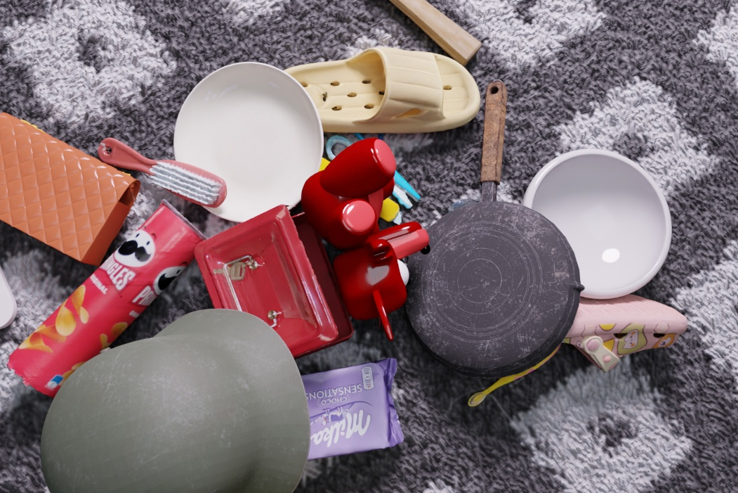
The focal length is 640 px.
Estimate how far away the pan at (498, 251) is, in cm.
73.0
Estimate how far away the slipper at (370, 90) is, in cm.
77.2
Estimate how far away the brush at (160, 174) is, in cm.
74.1
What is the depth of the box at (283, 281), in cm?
71.7
